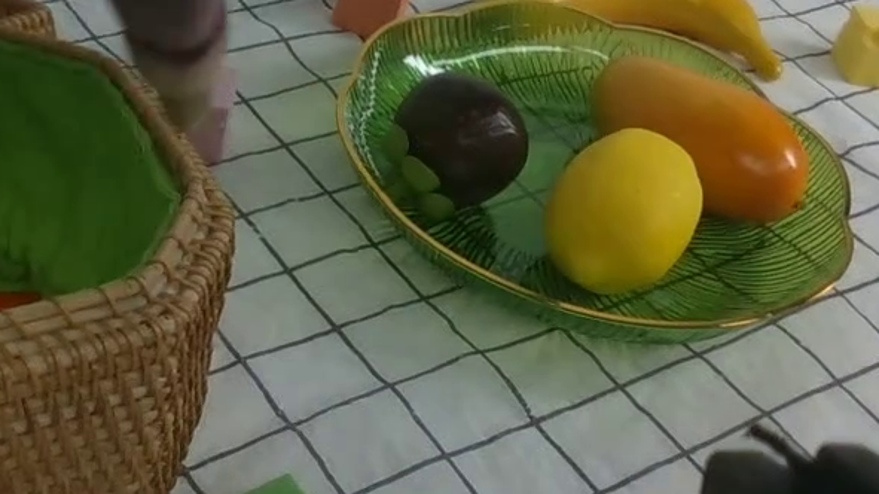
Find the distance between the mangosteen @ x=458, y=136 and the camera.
61.4 cm
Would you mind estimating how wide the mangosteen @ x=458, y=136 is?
6.2 cm
